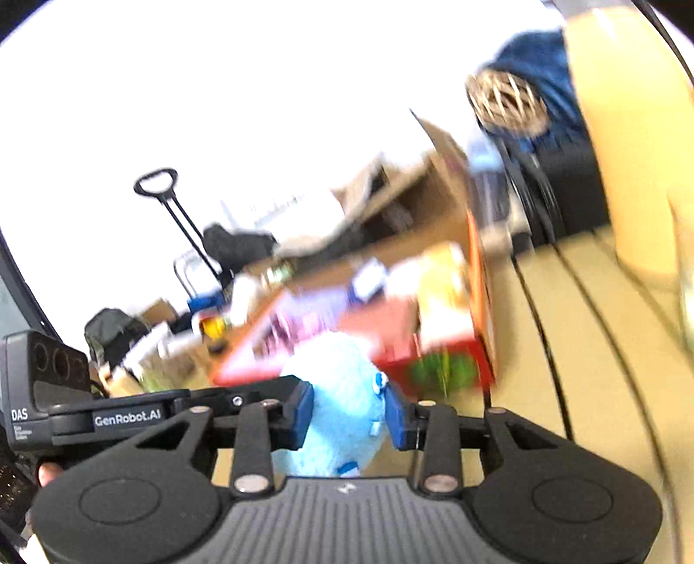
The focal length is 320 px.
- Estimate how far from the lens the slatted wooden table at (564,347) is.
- Approximately 0.224 m
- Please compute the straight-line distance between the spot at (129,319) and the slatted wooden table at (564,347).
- Approximately 1.758 m
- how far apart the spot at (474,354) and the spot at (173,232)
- Approximately 1.343 m
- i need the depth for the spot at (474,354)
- Approximately 0.216 m
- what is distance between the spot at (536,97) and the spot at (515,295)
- Approximately 0.557 m
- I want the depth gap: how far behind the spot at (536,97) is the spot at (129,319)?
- Approximately 0.885 m
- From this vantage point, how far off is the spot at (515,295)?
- Approximately 0.316 m
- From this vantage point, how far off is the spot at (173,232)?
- Approximately 1.201 m
